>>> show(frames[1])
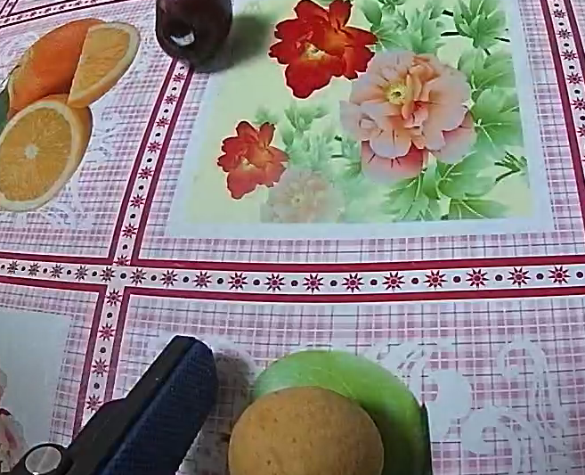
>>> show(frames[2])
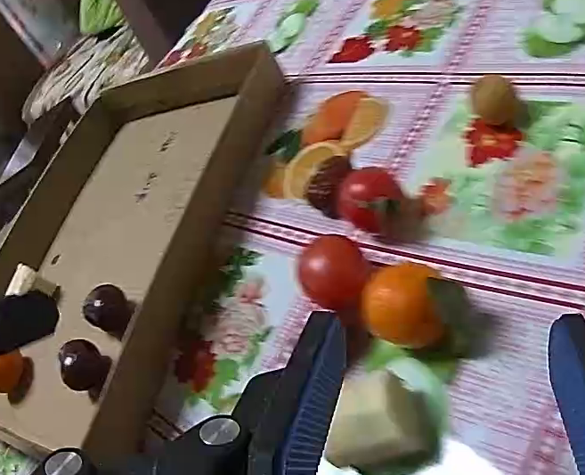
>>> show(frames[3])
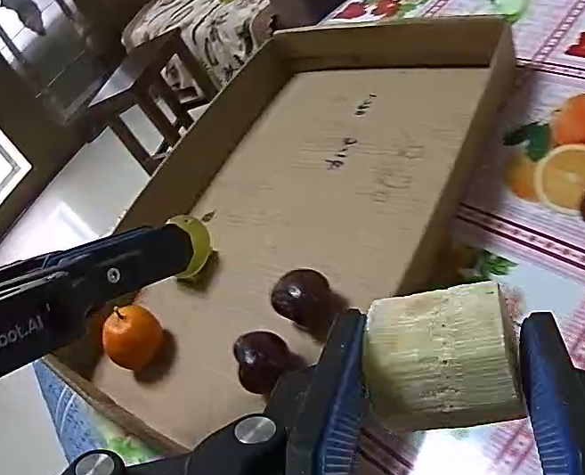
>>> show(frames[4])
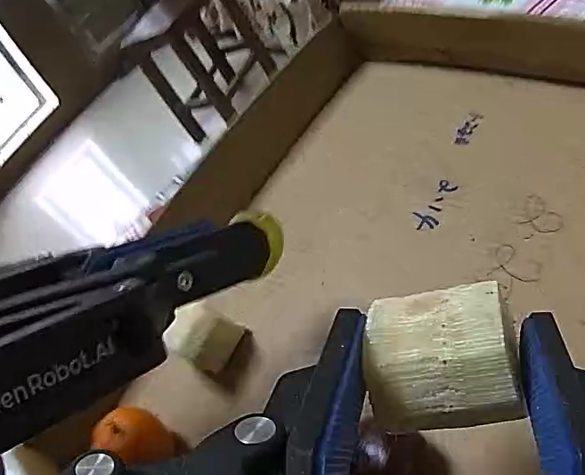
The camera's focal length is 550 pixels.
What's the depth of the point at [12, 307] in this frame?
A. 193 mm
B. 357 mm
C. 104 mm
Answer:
C
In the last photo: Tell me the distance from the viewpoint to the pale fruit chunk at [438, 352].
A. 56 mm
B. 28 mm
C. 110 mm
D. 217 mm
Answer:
C
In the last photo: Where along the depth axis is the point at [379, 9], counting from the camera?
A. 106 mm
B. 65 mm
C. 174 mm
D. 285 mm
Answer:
D
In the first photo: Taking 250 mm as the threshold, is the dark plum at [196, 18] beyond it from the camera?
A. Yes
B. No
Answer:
B
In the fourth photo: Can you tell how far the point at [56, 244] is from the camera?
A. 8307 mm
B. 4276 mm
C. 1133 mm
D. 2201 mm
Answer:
D
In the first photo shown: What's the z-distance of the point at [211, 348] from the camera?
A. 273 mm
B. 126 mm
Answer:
B
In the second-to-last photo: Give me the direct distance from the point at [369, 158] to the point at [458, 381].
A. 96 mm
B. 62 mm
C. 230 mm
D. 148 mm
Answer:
C
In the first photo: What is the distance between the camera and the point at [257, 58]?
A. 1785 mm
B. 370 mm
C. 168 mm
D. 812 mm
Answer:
C
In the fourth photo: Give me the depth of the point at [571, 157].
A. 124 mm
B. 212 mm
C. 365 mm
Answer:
B
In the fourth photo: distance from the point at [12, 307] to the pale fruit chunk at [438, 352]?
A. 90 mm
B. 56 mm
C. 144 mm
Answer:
A
